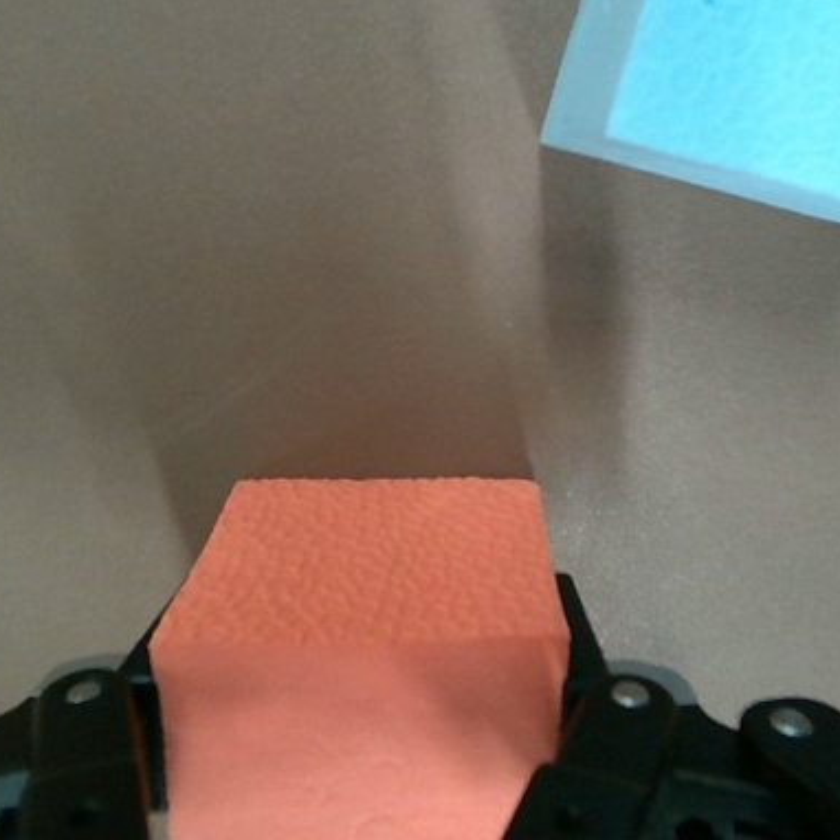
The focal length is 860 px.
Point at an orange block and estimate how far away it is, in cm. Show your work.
Location: (361, 643)
Endpoints: (152, 659), (566, 659)
Apparent span = 566 − 152 = 414 px
Real span ≈ 5.6 cm
Depth = focal length × real span ÷ apparent span = 860 × 5.6 ÷ 414 = 11.6 cm
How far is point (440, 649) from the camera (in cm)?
11.3
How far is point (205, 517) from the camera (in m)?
0.174
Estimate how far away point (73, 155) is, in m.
0.160
